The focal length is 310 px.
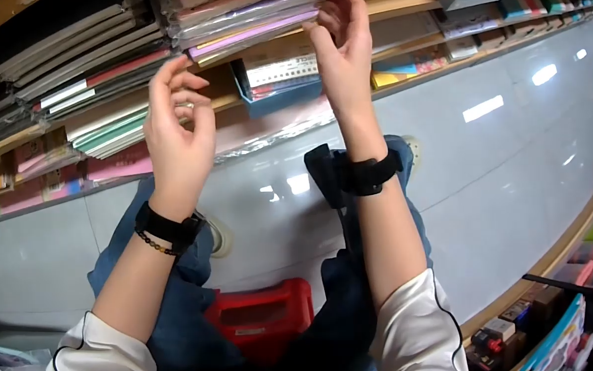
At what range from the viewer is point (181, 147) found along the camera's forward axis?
24.5 cm

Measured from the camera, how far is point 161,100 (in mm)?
231

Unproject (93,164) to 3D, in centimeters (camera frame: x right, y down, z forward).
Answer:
(-46.1, -3.7, 58.6)

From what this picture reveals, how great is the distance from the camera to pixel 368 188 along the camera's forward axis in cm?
30.1

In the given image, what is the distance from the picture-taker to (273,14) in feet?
0.887

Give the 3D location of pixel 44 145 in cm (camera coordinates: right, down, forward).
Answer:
(-40.0, -5.2, 36.4)

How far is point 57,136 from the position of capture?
362 millimetres

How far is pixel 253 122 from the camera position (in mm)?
657

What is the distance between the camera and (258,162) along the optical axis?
80.3 cm

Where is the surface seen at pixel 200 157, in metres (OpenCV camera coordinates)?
(-0.083, -0.024, 0.256)

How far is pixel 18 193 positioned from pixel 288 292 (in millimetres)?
763

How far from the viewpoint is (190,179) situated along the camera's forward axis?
0.853ft

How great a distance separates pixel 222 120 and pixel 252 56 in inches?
10.00

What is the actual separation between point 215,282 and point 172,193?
594 mm

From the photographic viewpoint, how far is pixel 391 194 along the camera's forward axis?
0.300 m
